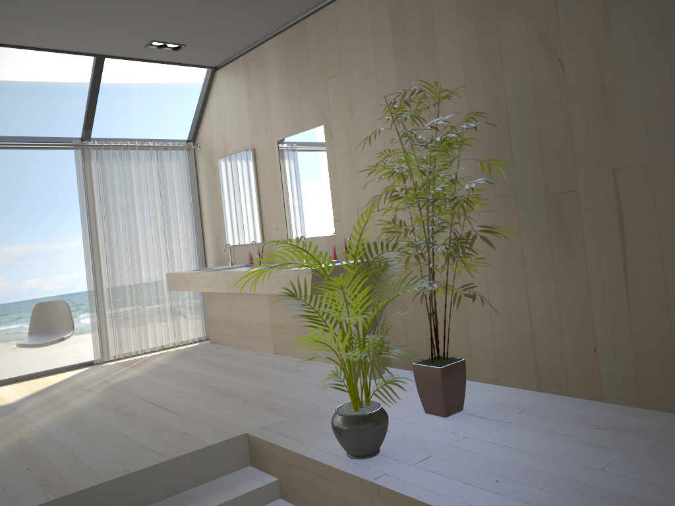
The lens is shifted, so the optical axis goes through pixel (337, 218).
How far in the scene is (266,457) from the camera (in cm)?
294

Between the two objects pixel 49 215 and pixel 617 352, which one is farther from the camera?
pixel 49 215

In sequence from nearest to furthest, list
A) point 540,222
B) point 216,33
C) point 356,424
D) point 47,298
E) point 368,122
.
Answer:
point 356,424 < point 540,222 < point 368,122 < point 216,33 < point 47,298

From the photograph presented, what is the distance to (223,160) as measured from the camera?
5.76m

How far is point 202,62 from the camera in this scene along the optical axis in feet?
18.4

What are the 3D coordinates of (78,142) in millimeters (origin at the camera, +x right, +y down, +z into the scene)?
(-2406, -701, 5426)

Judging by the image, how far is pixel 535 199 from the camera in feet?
10.5

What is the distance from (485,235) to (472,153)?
49 centimetres

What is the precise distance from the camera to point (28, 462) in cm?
297

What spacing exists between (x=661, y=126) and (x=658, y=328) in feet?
3.09

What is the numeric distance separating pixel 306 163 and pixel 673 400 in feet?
9.97

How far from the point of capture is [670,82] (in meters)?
2.63

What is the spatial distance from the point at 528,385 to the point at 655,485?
1250 millimetres

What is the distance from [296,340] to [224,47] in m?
2.66

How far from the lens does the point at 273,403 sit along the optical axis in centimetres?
357

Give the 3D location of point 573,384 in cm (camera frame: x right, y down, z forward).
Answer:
(125, 88, 309)

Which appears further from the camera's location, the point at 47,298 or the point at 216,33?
the point at 47,298

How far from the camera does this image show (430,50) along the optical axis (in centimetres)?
369

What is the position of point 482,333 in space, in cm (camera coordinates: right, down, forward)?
(87, 70, 353)

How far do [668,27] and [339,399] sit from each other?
260 cm

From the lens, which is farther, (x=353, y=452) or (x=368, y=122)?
(x=368, y=122)

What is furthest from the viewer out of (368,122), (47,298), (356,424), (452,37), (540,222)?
(47,298)

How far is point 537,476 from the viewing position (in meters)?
2.22
